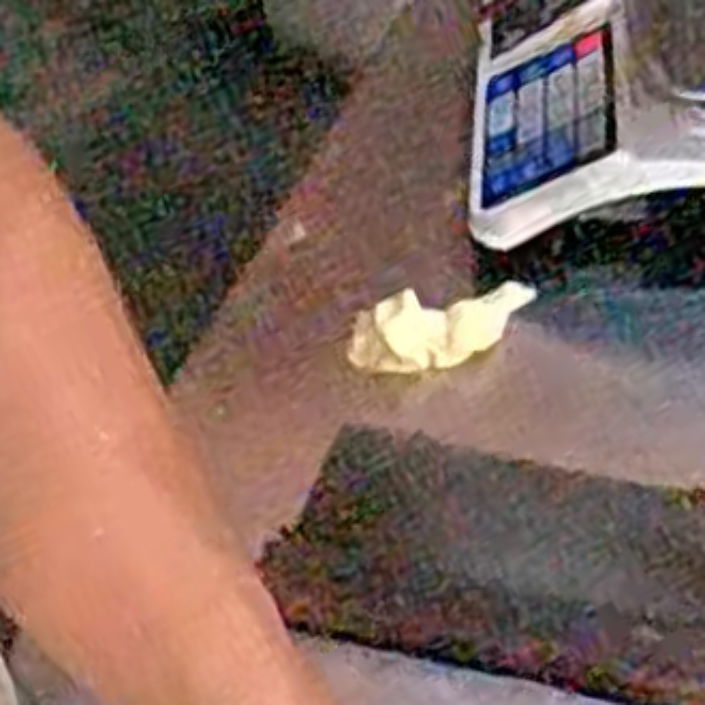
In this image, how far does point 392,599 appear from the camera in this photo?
0.656 metres

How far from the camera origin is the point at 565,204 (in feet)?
2.368

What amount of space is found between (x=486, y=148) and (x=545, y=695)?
0.293 meters

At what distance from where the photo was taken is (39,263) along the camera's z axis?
0.419m

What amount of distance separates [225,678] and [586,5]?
1.701 ft

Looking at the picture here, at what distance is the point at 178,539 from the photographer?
1.263 ft

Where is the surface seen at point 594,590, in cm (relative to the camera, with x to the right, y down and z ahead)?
(10.4, 10.2, 64.3)

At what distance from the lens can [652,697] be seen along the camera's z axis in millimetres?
602

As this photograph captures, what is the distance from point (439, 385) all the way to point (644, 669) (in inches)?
8.44

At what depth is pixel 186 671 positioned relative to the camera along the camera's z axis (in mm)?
367

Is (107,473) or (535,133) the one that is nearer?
(107,473)

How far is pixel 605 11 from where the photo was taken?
0.773m

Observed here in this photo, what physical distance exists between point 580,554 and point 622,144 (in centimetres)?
19.7

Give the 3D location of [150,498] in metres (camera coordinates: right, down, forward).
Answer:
(-0.052, 0.037, 0.391)

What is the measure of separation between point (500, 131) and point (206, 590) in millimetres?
448

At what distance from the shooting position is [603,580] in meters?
0.645

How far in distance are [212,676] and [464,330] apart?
37.5 centimetres

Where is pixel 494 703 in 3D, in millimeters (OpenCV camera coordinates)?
(58, 144, 616)

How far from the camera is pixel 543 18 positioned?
2.681 ft
